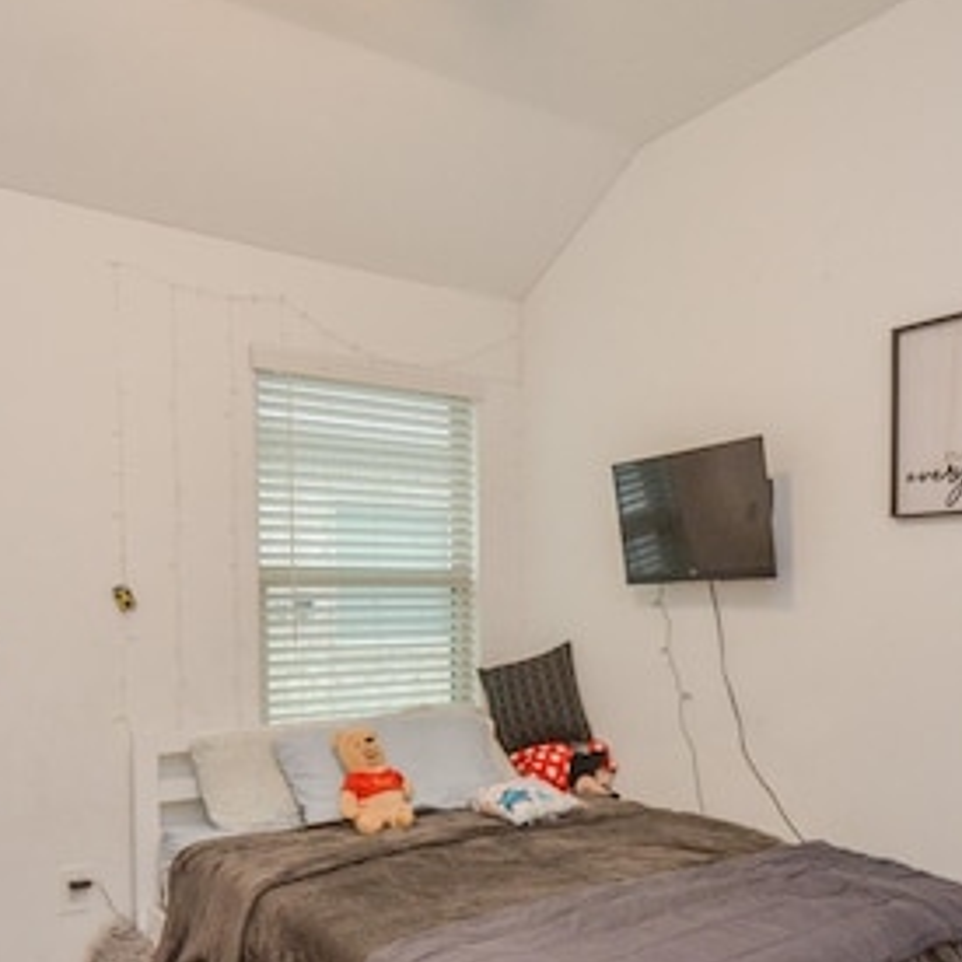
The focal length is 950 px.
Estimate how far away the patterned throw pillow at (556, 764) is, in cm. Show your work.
Edge pixels: (511, 767), (616, 765)
Actual size ≈ 38.2 cm
Size in pixels = √((616 - 511)² + (767 - 765)²) = 105 px
Distance from the camera = focal length × actual size / size in pixels = 950 × 38.2 / 105 = 345.6 cm
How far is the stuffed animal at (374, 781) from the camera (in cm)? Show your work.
Edge pixels: (369, 729), (369, 835)
Actual size ≈ 33.3 cm
Size in pixels = 835 - 729 = 106 px
Distance from the camera = focal length × actual size / size in pixels = 950 × 33.3 / 106 = 298.4 cm
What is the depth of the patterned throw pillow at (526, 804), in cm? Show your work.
Edge pixels: (477, 811), (568, 791)
Actual size ≈ 29.7 cm
Size in pixels = √((568 - 477)² + (811 - 791)²) = 93 px
Distance from the camera = focal length × actual size / size in pixels = 950 × 29.7 / 93 = 303.4 cm
